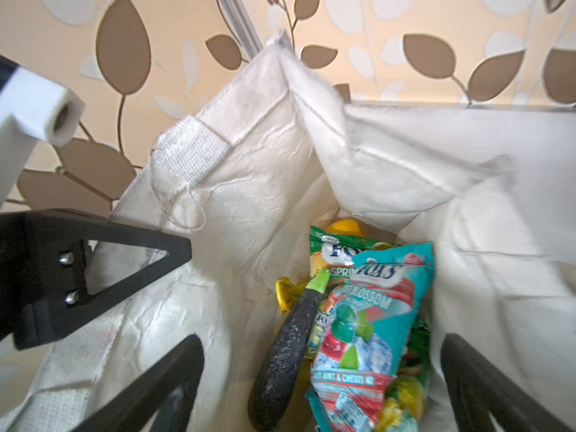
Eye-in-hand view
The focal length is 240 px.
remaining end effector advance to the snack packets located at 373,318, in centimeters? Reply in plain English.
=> The gripper's remaining advance to be level with the snack packets located at 373,318 is 8.3 cm.
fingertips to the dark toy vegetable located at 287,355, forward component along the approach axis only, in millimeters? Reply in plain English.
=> Along where the gripper points, the separation between its tips and the dark toy vegetable located at 287,355 is 102 mm.
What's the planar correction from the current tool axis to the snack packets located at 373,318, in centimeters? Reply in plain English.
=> In gripper coordinates, pointing the fingers straight at the snack packets located at 373,318 calls for a shift of 4.4 cm right and 8.2 cm down.
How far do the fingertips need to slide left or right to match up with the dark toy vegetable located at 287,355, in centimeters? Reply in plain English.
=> The off-center distance of the dark toy vegetable located at 287,355 from the gripper centerline is 3.6 cm left.
